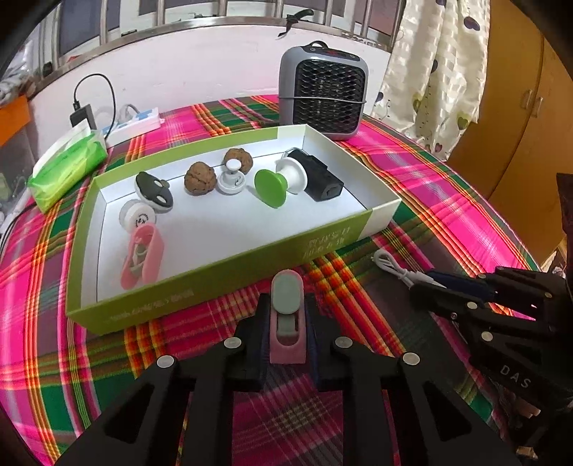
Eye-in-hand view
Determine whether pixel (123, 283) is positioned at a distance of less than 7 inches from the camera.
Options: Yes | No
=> Yes
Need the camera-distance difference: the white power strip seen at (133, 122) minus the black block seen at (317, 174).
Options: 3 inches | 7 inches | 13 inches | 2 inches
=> 3 inches
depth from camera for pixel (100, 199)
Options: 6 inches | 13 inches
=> 6 inches
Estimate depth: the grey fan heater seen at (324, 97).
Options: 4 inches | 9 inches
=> 9 inches
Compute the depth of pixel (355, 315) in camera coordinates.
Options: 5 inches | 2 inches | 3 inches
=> 5 inches
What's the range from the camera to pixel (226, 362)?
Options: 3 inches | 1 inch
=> 3 inches
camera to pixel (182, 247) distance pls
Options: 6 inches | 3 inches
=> 6 inches
